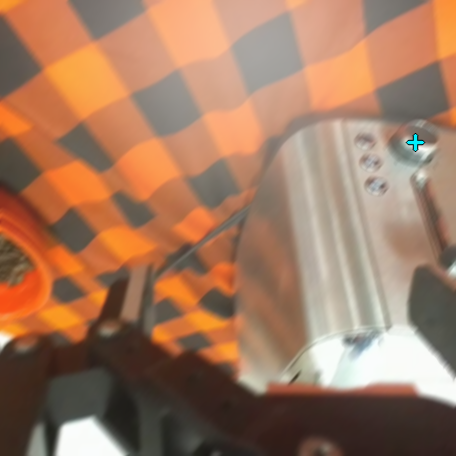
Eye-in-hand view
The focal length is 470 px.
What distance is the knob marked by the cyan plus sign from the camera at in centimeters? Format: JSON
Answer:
{"result_cm": 26.4}
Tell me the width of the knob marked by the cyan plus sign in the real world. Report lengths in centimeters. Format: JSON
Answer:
{"result_cm": 2.5}
